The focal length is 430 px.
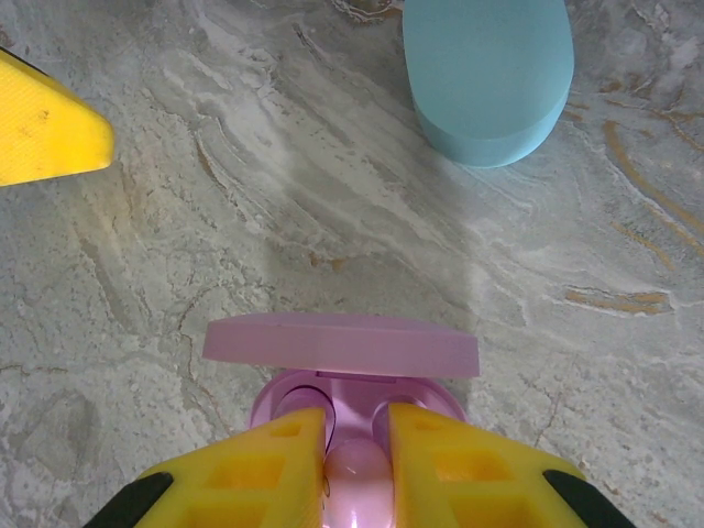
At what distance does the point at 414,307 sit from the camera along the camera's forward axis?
0.12 m

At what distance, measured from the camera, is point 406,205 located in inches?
5.16

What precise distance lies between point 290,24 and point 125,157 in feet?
0.27

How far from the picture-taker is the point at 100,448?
0.14 meters

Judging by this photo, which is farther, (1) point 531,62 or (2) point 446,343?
(1) point 531,62

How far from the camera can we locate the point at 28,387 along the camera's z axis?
0.16m

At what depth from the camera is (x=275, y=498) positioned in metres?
0.06

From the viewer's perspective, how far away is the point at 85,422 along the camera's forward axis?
0.15 metres

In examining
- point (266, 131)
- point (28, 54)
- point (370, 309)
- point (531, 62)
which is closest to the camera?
point (531, 62)

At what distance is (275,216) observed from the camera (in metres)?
0.14

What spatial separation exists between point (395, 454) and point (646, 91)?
0.12 meters

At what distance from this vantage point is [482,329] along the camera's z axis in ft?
0.39

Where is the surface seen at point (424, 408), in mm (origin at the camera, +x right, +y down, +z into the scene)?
(15, 30, 88)

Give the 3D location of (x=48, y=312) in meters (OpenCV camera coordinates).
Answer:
(-0.116, 0.018, 0.162)

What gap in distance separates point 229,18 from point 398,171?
97 millimetres

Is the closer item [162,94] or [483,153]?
[483,153]

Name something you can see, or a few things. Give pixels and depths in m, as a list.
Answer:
- blue case [490, 77]: 0.104 m
- pink case [341, 341]: 0.073 m
- pink earbud [358, 473]: 0.082 m

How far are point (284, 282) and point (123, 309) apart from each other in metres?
0.06
